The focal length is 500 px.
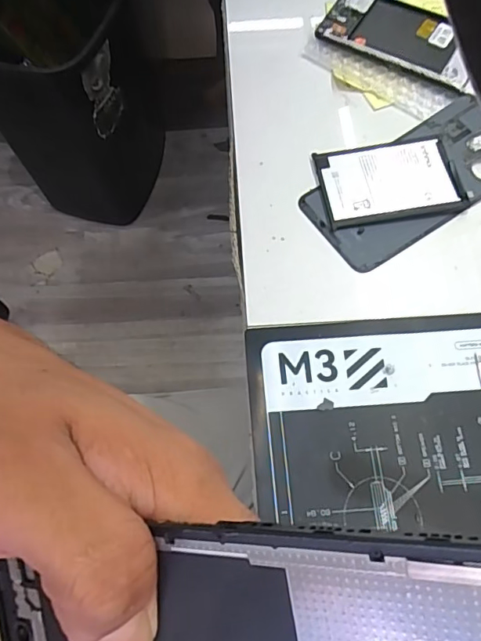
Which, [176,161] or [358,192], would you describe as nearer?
[358,192]

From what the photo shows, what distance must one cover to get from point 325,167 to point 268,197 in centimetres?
4.8

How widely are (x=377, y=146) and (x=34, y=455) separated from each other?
331 millimetres

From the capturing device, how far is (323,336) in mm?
310

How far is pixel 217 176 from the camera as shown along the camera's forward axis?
1352 mm

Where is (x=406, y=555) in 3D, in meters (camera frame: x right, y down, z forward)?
(0.032, 0.046, 0.096)

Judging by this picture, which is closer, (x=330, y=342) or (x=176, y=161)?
(x=330, y=342)

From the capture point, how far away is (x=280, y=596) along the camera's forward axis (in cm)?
11.0

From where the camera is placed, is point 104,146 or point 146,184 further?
point 146,184

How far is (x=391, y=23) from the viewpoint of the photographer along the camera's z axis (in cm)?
40.6

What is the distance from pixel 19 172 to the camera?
1318 mm

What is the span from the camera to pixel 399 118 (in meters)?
0.377

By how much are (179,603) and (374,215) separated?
0.927 feet

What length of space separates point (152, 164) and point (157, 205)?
5.19 inches

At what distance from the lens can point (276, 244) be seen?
0.342 meters

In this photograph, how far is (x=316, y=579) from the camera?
0.347ft

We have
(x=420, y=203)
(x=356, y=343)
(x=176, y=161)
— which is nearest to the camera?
(x=356, y=343)

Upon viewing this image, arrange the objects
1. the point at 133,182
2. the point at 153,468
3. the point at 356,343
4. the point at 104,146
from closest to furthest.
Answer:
the point at 153,468
the point at 356,343
the point at 104,146
the point at 133,182

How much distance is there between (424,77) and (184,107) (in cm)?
101.9

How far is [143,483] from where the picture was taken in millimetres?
126

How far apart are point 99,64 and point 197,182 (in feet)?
1.637

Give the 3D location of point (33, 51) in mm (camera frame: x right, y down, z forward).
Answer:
(-397, -516, 951)

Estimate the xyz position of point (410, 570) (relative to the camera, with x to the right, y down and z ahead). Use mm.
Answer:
(33, 49, 96)
